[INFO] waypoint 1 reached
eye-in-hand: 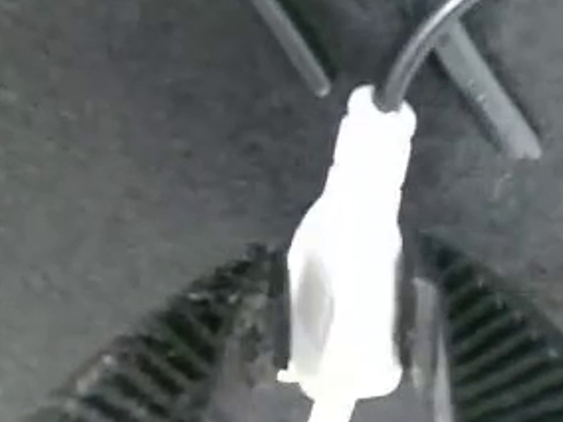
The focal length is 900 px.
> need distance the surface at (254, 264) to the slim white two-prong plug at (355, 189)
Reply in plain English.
I'd say 20 mm.
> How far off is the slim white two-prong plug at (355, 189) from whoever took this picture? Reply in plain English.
Roughly 116 mm.
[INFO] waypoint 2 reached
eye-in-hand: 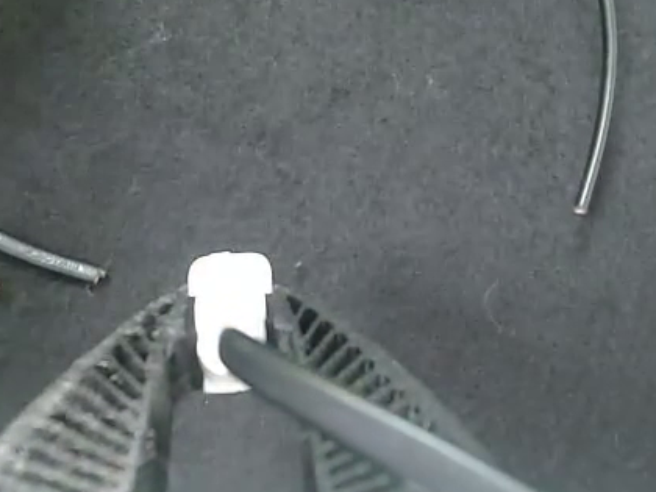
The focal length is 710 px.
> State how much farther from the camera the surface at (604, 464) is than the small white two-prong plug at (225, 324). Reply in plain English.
Something like 63 mm.
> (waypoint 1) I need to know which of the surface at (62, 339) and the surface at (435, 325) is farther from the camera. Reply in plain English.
The more distant is the surface at (62, 339).
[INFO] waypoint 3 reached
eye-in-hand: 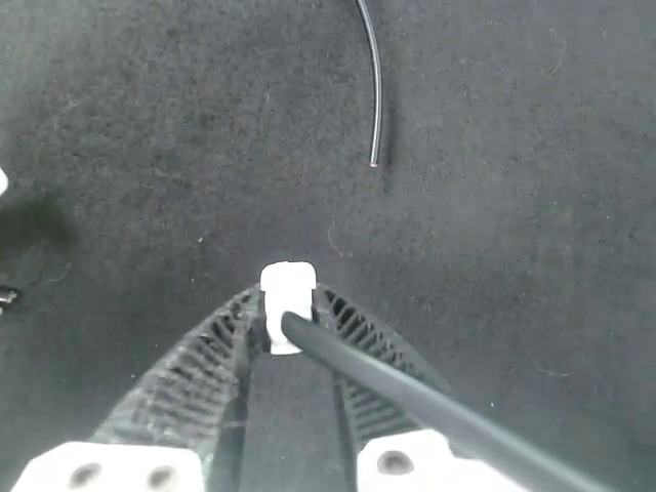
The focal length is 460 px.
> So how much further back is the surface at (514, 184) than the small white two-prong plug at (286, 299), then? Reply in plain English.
It's 65 mm farther away.
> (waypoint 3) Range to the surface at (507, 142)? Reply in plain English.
The depth is 193 mm.
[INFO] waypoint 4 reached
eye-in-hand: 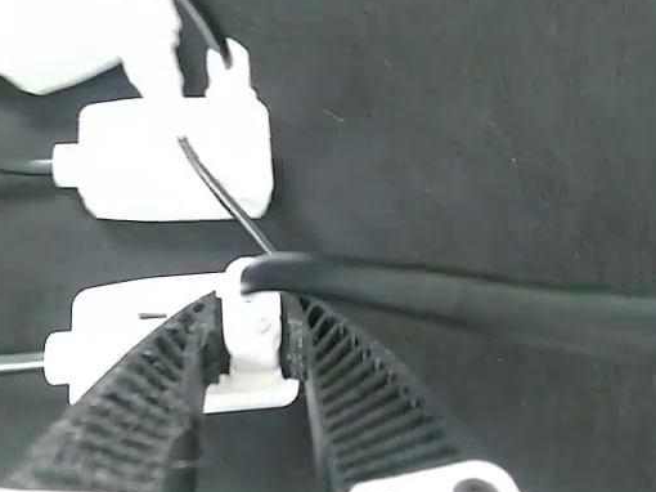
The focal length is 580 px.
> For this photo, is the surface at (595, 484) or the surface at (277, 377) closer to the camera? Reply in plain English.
Going with the surface at (277, 377).
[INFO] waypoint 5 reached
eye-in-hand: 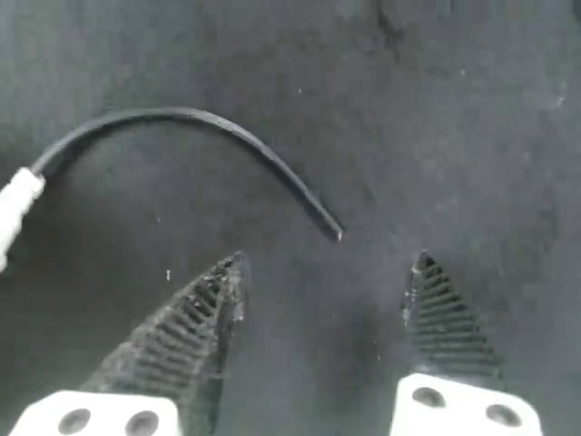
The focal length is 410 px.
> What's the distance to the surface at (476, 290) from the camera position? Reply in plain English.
Looks like 160 mm.
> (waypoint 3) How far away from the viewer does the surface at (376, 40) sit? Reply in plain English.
It's roughly 196 mm from the lens.
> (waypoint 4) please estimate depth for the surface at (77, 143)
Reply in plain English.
Looks like 163 mm.
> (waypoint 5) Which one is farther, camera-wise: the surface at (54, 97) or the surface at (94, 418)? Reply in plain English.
The surface at (54, 97) is more distant.
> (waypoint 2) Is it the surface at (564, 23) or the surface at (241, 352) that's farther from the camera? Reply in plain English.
The surface at (564, 23) is farther.
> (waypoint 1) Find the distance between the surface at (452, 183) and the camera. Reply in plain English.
Maybe 122 mm.
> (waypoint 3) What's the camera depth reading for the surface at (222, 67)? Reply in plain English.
That's 191 mm.
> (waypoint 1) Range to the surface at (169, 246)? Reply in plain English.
Somewhere near 138 mm.
